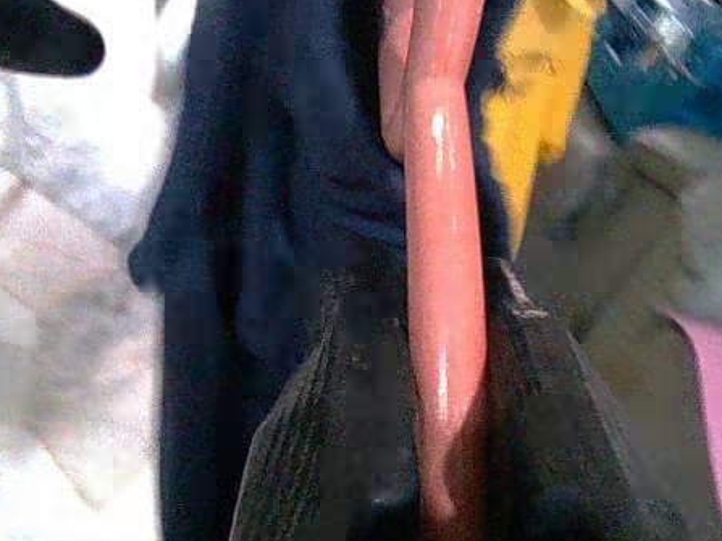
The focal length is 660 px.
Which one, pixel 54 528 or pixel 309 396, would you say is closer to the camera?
pixel 309 396

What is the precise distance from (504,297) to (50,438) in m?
0.930

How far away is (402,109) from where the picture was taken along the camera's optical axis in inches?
2.99

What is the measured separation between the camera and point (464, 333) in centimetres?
6.8

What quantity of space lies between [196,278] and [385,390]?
3.64 inches

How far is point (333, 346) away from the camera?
6.8 centimetres

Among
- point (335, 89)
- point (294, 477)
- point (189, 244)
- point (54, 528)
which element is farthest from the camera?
point (54, 528)

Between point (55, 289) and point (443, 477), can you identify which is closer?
point (443, 477)

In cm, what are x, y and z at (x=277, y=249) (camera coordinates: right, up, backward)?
(-1.7, 0.4, -13.1)

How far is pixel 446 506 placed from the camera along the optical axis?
64 mm

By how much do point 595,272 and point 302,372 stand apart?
40.82 inches

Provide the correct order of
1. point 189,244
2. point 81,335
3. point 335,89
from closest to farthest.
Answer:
1. point 335,89
2. point 189,244
3. point 81,335

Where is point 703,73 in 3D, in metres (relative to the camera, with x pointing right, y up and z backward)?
(0.547, 0.315, -1.035)

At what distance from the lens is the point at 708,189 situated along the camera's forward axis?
0.853 meters

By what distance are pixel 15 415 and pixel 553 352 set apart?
96.0 centimetres

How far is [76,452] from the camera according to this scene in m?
0.871

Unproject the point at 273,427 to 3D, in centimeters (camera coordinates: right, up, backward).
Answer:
(-0.8, -1.5, -6.4)

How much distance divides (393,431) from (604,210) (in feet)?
3.611

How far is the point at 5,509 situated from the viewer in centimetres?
79.6

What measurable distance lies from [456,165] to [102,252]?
3.845ft

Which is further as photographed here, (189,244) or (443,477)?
(189,244)

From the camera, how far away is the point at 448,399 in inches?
2.63

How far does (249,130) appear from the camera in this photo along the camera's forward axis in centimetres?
12.6
